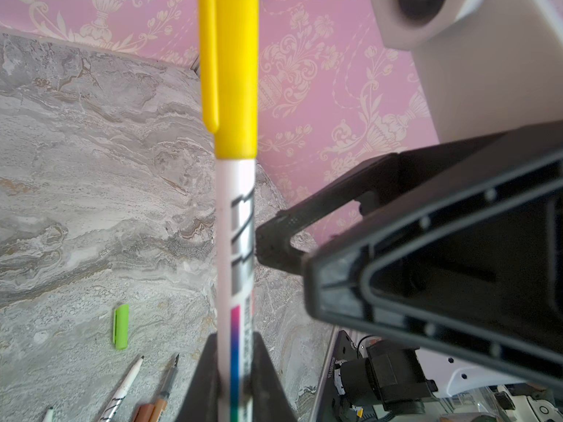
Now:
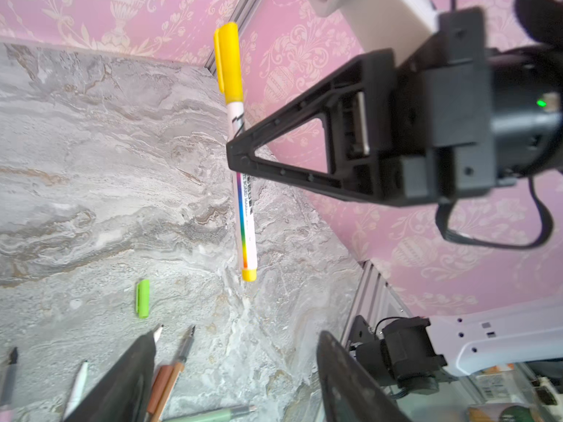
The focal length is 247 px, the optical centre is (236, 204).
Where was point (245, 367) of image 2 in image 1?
hidden
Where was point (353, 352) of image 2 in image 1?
[338, 371]
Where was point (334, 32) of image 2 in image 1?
[323, 45]
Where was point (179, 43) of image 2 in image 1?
[165, 42]
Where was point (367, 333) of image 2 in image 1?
[350, 349]
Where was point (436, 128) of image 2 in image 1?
moved
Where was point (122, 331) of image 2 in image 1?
[96, 366]
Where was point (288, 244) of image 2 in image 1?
hidden
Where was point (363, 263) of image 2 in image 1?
hidden
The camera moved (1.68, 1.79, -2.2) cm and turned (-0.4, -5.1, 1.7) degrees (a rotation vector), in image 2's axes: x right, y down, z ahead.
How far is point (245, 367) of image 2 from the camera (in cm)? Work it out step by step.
Same point in image 1: hidden, so can't triangulate
Depth ~ 33.3 cm
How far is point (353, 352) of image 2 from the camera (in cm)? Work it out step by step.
Same point in image 1: (338, 371)
Lens distortion: small, but non-square pixels can throw off triangulation
Depth ~ 44.2 cm
